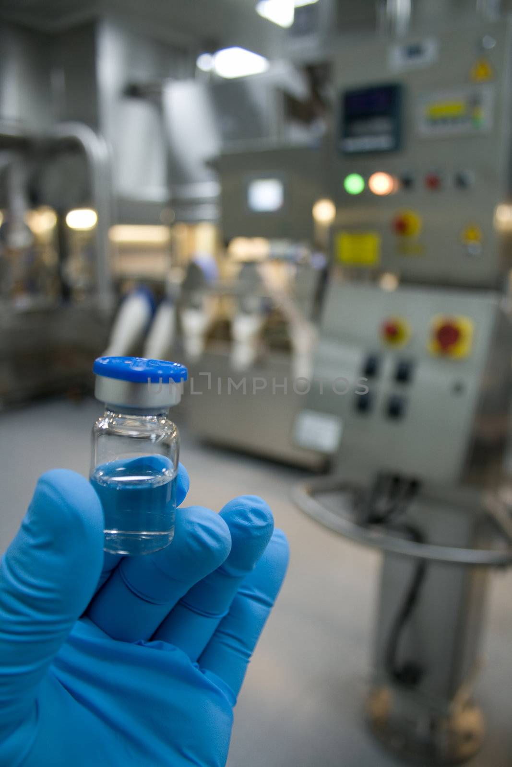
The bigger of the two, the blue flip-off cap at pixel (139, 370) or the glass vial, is the glass vial.
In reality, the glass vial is 0.8 inches wide.
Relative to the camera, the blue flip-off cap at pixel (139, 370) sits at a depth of 6.5 inches.
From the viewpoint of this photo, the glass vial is 7.6 inches away.
